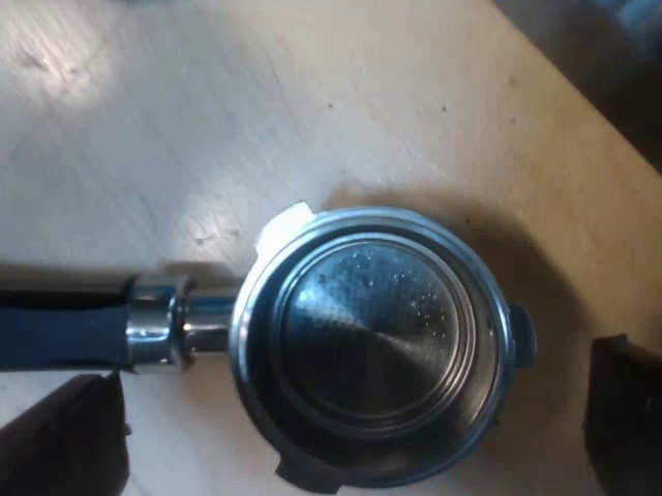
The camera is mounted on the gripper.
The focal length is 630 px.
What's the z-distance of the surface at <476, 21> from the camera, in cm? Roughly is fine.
about 16 cm
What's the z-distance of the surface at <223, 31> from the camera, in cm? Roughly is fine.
about 17 cm
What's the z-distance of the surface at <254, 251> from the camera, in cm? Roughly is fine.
about 17 cm
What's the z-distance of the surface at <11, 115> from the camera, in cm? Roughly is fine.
about 18 cm
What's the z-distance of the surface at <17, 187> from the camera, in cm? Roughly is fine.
about 18 cm
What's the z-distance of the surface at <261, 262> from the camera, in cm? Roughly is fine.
about 13 cm
